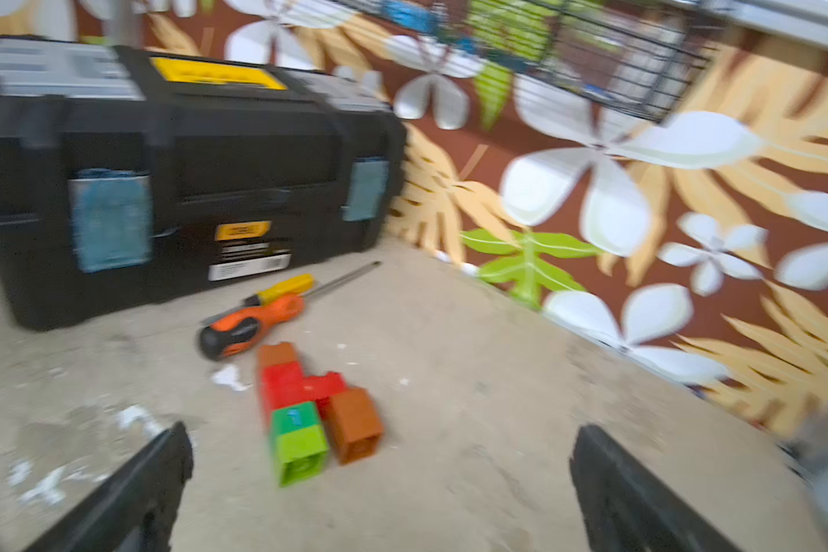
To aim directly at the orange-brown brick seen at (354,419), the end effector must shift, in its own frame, down.
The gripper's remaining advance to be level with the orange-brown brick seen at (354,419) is 14.7 cm.
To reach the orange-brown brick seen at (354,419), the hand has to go left.
